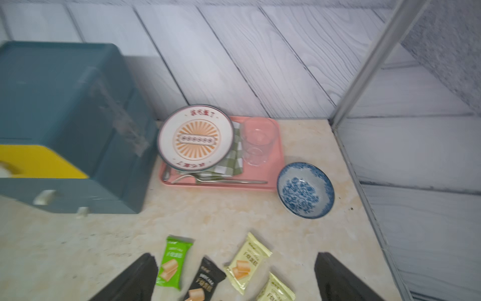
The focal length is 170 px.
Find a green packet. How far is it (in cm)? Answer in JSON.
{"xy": [177, 247], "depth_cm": 31.9}
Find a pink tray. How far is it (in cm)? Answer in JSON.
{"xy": [266, 172], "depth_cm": 41.7}
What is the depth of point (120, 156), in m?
0.296
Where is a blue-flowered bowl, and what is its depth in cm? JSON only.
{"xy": [304, 186], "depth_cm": 38.8}
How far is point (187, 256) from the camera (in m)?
0.321
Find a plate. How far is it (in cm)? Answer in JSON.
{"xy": [196, 134], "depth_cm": 45.5}
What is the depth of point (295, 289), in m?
0.300
